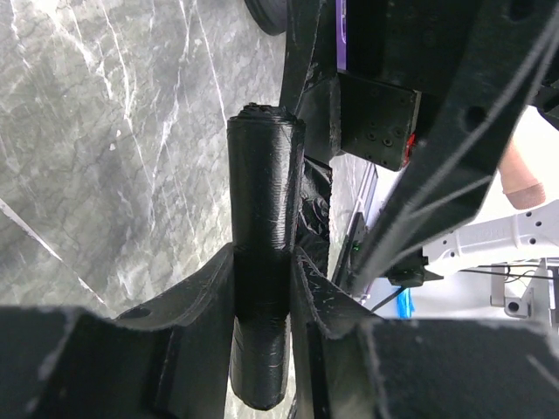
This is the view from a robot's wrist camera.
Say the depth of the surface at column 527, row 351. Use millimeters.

32

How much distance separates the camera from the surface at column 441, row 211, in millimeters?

159

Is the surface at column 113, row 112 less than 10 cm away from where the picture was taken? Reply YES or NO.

NO

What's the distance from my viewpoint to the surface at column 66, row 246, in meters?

0.188

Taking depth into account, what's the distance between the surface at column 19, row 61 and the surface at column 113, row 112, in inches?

2.1

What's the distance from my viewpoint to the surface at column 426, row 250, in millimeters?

526

